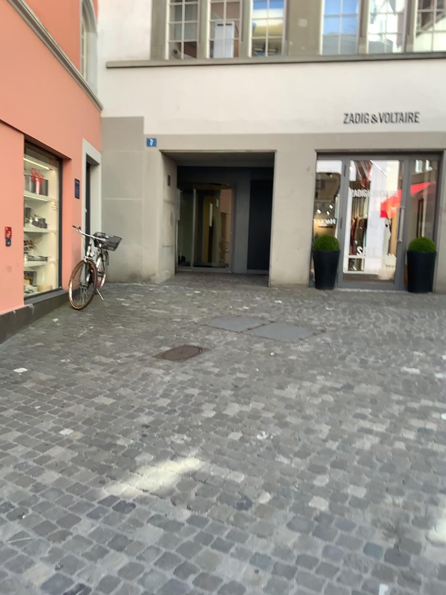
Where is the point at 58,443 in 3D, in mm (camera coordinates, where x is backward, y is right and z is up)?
(-2918, -977, -872)

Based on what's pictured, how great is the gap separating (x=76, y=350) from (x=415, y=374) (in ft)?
10.1

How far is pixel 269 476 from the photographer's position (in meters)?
2.58

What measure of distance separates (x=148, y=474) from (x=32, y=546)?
680 mm

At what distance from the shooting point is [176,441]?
9.69 feet

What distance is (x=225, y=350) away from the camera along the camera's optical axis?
4785 mm

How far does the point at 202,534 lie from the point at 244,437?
3.09 ft

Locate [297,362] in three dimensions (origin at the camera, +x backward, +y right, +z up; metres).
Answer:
(-4.45, 0.66, -0.60)

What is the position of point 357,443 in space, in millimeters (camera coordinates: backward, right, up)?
(-2926, 790, -875)

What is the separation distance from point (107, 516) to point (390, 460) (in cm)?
153

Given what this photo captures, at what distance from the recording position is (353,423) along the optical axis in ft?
10.5

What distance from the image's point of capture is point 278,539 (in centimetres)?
210

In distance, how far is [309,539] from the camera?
2.10m

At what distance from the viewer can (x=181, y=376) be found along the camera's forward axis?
409 centimetres

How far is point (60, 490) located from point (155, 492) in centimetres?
47

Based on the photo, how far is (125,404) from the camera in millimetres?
3504

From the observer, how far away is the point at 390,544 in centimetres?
207

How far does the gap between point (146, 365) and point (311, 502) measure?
232cm
